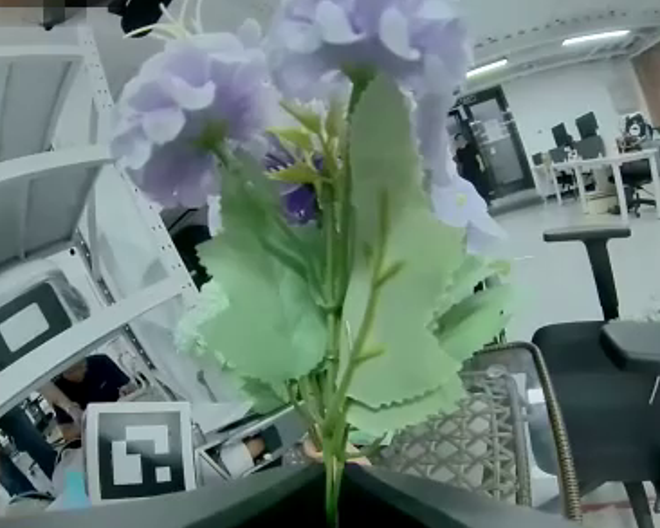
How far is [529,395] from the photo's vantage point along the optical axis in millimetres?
306

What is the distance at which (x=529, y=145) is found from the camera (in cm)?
423.3

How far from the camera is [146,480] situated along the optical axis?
10.7cm

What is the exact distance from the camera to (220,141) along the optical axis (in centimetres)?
9.7

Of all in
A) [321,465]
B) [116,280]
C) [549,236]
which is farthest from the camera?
[116,280]

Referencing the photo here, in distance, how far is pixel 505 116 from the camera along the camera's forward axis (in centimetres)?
434.3

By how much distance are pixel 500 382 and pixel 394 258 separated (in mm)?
413

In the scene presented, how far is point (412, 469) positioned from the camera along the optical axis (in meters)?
0.28

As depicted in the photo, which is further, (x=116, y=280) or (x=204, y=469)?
(x=116, y=280)

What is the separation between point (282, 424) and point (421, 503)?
0.16m

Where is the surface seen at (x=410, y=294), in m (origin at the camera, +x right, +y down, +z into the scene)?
(0.025, 0.009, 0.084)

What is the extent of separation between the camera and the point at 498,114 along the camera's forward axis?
4391 millimetres

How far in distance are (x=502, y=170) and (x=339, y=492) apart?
565.8cm

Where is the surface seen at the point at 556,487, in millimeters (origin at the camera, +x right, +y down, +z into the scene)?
(240, 217, 168)

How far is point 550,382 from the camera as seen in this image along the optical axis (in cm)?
29.9

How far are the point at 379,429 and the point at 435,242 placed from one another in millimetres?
67

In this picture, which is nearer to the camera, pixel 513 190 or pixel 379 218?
pixel 379 218

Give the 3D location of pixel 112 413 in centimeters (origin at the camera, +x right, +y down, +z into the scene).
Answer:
(-13.2, 8.1, 12.1)

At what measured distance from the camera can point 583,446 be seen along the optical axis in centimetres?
31.5

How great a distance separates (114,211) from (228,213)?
1.21 metres

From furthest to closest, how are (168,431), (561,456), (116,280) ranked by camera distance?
(116,280), (561,456), (168,431)

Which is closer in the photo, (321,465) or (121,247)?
(321,465)

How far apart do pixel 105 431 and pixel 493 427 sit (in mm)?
417
